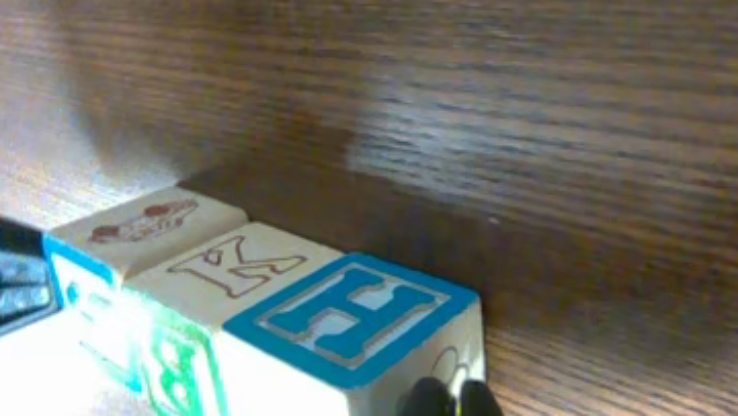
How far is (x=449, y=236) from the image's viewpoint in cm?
11.2

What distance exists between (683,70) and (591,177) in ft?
0.07

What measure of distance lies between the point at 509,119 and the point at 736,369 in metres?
0.05

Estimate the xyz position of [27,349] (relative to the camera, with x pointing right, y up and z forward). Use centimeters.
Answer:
(-13.8, -5.7, 29.3)

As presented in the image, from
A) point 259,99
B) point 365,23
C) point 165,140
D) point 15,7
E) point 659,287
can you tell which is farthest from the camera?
point 15,7

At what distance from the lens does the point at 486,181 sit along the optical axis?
10.3 cm

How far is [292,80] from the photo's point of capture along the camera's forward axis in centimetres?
12.6

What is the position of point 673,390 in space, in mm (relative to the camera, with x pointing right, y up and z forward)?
(44, -26, 92)

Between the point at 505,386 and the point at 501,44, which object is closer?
the point at 501,44

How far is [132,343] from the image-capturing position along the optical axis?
5.18 inches

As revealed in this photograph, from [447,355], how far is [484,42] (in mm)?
49

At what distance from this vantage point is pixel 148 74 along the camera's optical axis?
0.523ft

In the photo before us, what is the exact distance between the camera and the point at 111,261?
0.433ft

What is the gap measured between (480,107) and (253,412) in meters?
0.06

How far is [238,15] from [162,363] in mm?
66

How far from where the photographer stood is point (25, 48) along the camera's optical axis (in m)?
0.20

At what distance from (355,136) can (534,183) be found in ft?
0.12

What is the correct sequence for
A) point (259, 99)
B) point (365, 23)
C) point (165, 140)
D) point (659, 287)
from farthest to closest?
point (165, 140)
point (259, 99)
point (365, 23)
point (659, 287)

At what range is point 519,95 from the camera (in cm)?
9.4

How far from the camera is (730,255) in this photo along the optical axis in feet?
0.26

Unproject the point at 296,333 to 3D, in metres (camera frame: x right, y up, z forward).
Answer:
(-0.011, -0.019, 0.105)

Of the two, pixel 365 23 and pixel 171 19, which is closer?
pixel 365 23

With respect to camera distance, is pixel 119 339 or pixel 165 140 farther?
pixel 165 140
